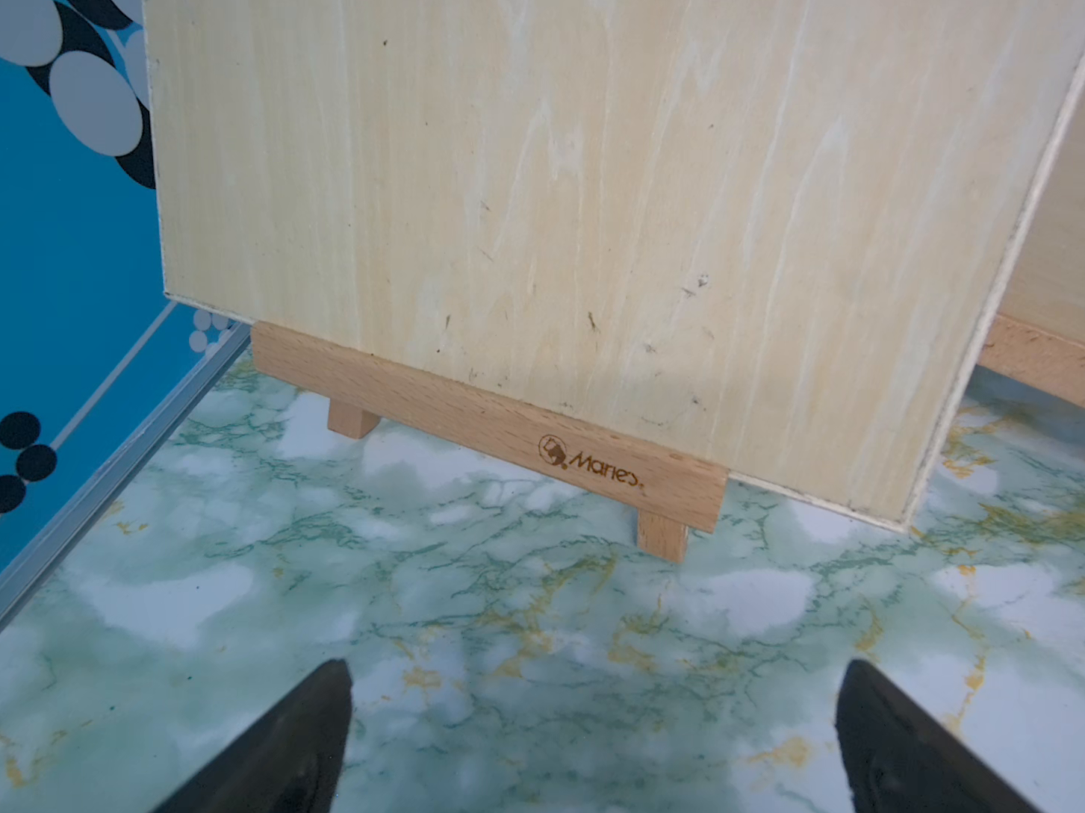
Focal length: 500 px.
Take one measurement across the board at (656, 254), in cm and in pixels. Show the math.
Actual size ≈ 30.3 cm
Endpoints: (163, 254), (1015, 254)
Apparent size = 1015 − 163 = 852 px
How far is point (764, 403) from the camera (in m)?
0.151
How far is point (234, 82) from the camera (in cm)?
18.5
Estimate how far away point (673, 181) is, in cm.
14.7
